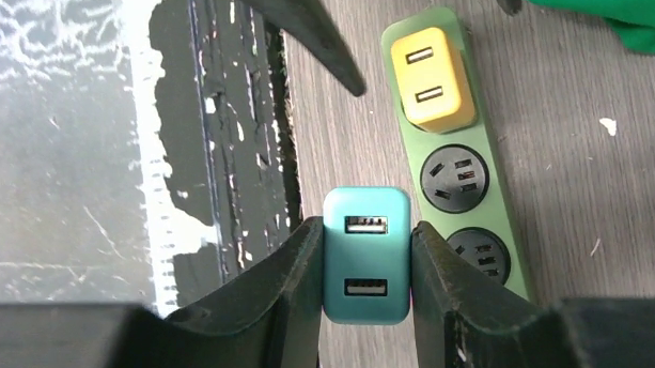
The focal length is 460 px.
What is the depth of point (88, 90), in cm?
38.2
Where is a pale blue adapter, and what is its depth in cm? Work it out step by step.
Pixel: (367, 211)
Opposite edges: (367, 186), (367, 323)
Span in pixels = 323 - 186 = 137 px
Actual span ~ 3.9 cm
Distance from the camera = focal length * actual span / span in pixels = 460 * 3.9 / 137 = 13.1 cm
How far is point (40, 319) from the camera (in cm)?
3.3
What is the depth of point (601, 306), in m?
0.034
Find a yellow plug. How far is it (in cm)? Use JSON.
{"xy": [436, 97], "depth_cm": 19.9}
